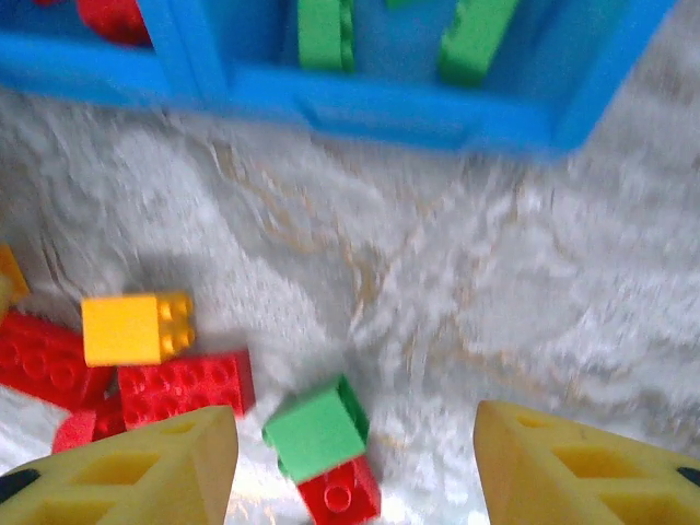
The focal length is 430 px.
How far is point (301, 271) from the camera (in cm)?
22.7
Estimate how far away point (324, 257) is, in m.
0.226
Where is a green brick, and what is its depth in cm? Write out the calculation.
Pixel: (319, 432)
Endpoints: (278, 453), (361, 409)
Apparent size = sqrt((361 - 278)^2 + (453 - 409)^2) = 94 px
Actual size ≈ 4.4 cm
Depth = focal length * actual size / apparent size = 430 * 4.4 / 94 = 20.1 cm
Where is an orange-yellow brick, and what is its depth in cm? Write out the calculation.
Pixel: (144, 328)
Endpoints: (136, 295), (140, 363)
Apparent size = sqrt((140 - 136)^2 + (363 - 295)^2) = 68 px
Actual size ≈ 3.2 cm
Depth = focal length * actual size / apparent size = 430 * 3.2 / 68 = 20.2 cm
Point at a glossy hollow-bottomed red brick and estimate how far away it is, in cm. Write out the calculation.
Pixel: (42, 360)
Endpoints: (38, 397), (64, 328)
Apparent size = sqrt((64 - 38)^2 + (397 - 328)^2) = 74 px
Actual size ≈ 3.6 cm
Depth = focal length * actual size / apparent size = 430 * 3.6 / 74 = 20.9 cm
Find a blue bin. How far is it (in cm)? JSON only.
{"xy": [222, 59], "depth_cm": 16.2}
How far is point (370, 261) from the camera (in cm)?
22.4
